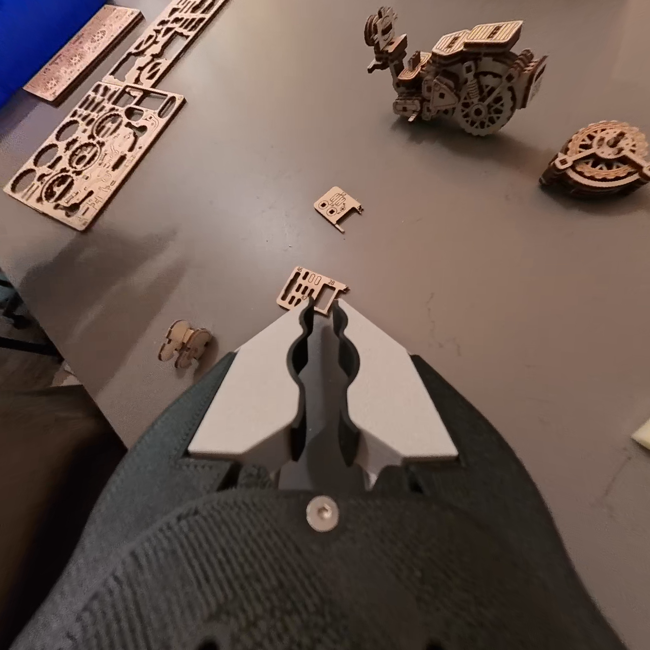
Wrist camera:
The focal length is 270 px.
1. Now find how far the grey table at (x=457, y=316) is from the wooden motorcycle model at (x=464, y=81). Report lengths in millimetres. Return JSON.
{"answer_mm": 137}
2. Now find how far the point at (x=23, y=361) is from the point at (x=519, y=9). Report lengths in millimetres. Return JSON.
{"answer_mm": 1833}
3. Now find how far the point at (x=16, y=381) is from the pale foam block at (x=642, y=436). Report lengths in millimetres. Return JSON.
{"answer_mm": 1836}
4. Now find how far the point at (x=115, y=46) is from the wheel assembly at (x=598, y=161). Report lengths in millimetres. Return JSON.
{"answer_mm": 531}
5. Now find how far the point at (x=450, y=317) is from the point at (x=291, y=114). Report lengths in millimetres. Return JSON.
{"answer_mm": 215}
